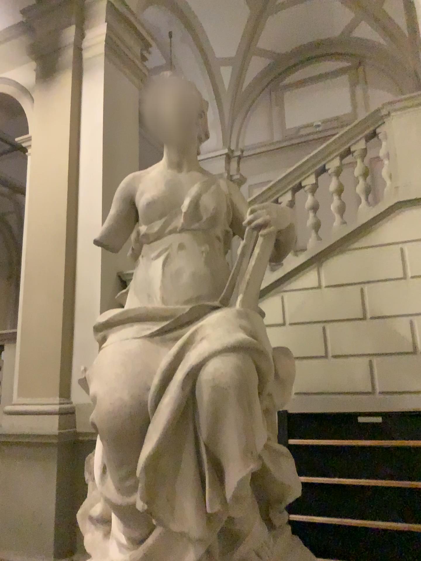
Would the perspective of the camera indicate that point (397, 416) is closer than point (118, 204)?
No

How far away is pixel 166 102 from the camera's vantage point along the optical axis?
9.81ft

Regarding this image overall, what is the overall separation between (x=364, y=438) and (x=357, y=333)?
2.99ft

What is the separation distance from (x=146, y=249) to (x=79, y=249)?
2229mm

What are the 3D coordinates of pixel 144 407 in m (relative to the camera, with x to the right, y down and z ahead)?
(-0.29, 0.60, 2.12)

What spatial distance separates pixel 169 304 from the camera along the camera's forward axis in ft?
8.48

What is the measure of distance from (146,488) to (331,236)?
9.35ft

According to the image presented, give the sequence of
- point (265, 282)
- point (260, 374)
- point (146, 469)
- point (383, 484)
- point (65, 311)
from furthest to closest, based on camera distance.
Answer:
point (65, 311) → point (265, 282) → point (383, 484) → point (260, 374) → point (146, 469)

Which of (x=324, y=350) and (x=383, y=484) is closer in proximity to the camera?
(x=383, y=484)

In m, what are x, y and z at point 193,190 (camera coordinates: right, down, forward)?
(-0.10, -0.52, 2.89)

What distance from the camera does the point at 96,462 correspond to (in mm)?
2262

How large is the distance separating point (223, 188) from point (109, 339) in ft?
3.93

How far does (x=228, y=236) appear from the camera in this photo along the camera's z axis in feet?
9.47

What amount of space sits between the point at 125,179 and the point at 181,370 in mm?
1476

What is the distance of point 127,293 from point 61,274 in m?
2.26

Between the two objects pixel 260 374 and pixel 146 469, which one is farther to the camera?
pixel 260 374

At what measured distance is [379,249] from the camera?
3908 mm

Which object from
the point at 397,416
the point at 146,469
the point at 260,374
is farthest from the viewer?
the point at 397,416

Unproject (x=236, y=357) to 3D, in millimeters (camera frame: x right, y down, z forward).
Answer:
(120, 363, 2055)

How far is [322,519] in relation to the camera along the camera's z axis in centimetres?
308

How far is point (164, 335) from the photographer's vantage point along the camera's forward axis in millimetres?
2467

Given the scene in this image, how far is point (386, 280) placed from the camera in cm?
384

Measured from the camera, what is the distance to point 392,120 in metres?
4.13
